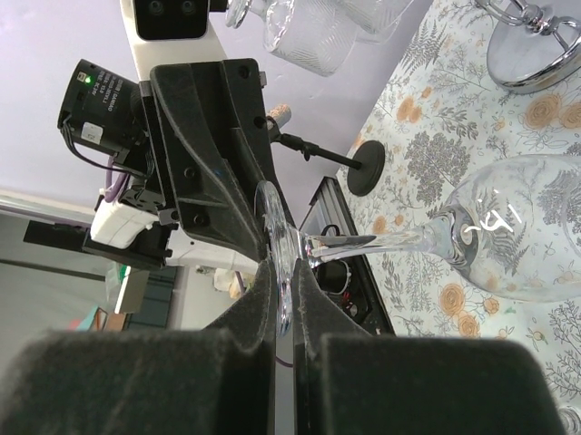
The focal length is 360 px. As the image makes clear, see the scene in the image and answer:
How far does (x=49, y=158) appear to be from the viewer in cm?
79.7

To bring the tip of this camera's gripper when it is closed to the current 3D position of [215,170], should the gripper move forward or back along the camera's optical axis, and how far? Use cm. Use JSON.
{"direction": "forward", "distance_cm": 3.6}

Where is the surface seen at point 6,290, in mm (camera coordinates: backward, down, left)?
(-2720, 533, 2192)

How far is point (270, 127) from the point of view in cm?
63.9

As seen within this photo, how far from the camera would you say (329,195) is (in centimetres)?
86.9

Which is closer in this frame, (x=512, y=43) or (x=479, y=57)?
(x=512, y=43)

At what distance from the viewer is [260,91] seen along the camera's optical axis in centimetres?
21.5

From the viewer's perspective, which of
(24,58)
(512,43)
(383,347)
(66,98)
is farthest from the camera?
(24,58)

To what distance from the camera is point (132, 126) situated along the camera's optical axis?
0.908 feet

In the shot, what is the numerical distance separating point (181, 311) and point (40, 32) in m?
2.289

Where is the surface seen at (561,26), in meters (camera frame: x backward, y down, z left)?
(-0.367, -0.202, -0.281)

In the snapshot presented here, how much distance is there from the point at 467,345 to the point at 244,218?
147 millimetres

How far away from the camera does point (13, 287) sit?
108.26 inches

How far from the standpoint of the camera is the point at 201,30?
216mm

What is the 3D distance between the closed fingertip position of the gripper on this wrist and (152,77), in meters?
0.132

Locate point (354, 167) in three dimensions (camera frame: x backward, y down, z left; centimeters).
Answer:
(-71.1, -10.8, -12.7)

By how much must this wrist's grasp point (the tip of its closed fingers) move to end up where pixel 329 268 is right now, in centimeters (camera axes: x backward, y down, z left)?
(-51.0, 6.8, -7.4)

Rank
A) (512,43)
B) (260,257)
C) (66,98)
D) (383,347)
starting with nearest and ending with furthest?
(383,347)
(260,257)
(66,98)
(512,43)

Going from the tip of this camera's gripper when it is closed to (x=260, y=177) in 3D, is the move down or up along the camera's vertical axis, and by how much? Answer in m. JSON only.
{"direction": "up", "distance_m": 0.043}

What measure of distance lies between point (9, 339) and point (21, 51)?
2.655m

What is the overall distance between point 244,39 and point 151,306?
2.466m

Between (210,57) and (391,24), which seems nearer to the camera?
(210,57)

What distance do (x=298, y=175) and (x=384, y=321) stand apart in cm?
45.4

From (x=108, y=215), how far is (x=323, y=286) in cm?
38.8

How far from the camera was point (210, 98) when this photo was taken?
0.215 meters

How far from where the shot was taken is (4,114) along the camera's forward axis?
723 mm

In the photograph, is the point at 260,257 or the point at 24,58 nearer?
the point at 260,257
